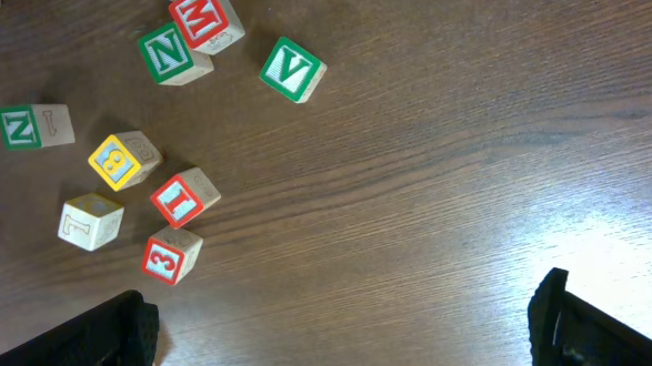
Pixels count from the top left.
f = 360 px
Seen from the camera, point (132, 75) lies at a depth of 26.9cm.
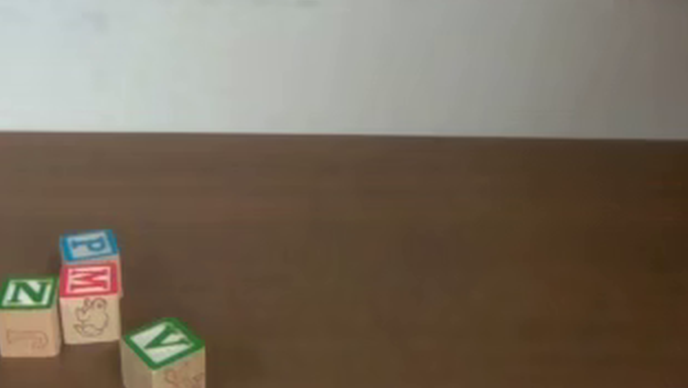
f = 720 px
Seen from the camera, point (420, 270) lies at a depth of 46.2cm.
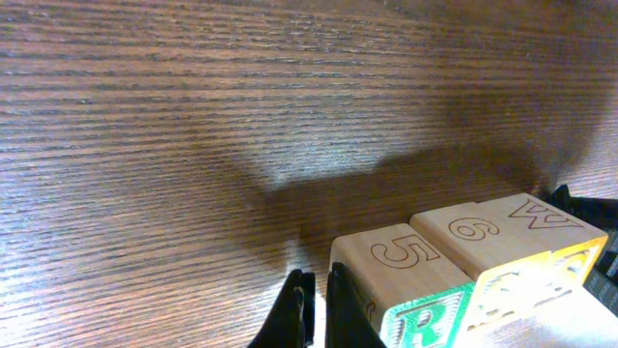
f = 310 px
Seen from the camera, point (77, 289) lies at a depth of 7.8cm.
